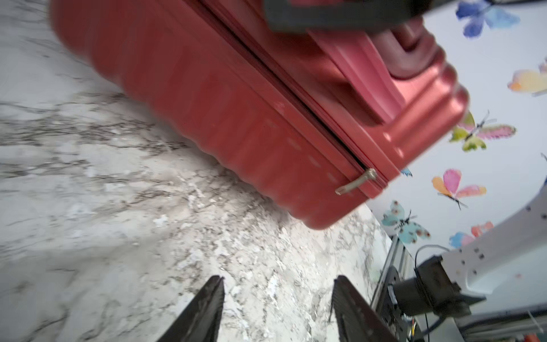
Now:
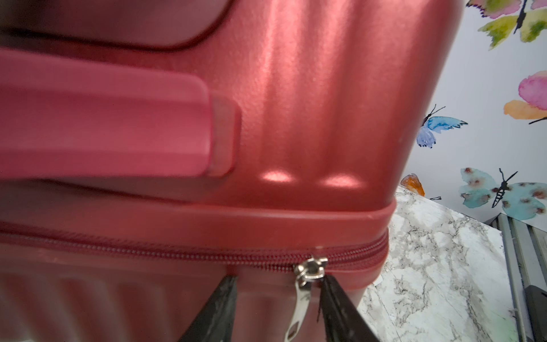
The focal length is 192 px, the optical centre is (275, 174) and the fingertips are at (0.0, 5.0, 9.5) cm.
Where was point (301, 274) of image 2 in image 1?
[369, 171]
